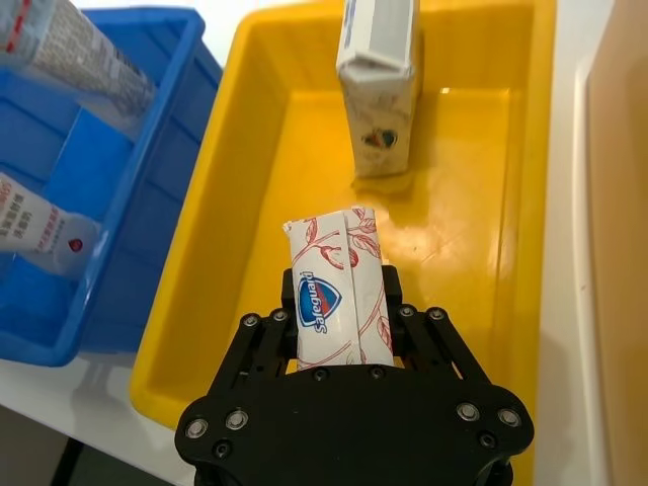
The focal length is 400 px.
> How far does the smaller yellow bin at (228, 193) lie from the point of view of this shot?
It's 24.4 centimetres away.
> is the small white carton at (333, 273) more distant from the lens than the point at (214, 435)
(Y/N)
Y
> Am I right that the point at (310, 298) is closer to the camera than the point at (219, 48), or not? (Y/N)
Y
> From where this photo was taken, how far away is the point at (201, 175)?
It's roughly 22.4 centimetres from the lens.
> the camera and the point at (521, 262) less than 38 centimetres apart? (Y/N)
Y
